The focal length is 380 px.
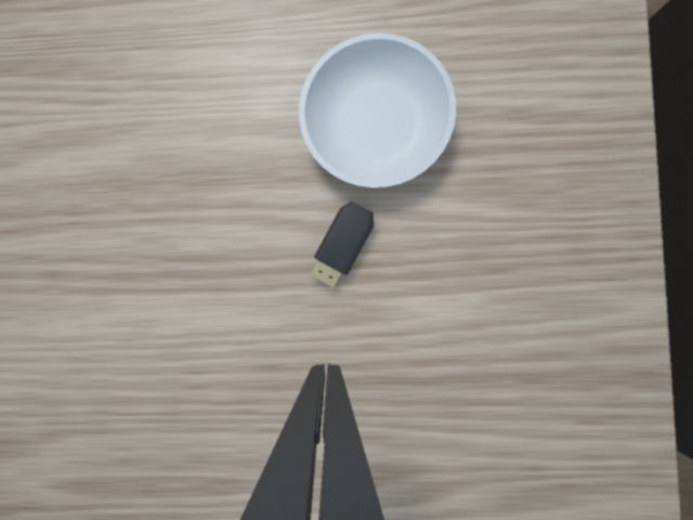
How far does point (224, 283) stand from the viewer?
213 mm

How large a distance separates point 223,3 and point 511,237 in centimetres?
20.9

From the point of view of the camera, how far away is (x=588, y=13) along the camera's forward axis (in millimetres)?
206

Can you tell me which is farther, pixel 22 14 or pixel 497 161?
pixel 22 14

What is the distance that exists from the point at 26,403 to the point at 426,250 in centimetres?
24.2

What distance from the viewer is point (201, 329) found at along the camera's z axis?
0.698ft

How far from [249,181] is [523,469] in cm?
21.3

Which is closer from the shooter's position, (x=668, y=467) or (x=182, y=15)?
(x=668, y=467)

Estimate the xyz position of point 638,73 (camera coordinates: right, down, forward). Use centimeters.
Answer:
(15.5, -9.9, 20.3)

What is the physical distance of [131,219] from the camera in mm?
218

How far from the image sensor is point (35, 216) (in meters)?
0.222

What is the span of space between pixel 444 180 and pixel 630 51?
120mm

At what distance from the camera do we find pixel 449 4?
8.30 inches

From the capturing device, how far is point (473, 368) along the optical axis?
203 millimetres

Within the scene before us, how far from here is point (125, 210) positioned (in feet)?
0.716

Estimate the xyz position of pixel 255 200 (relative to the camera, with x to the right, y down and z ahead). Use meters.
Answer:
(-0.051, -0.033, 0.214)
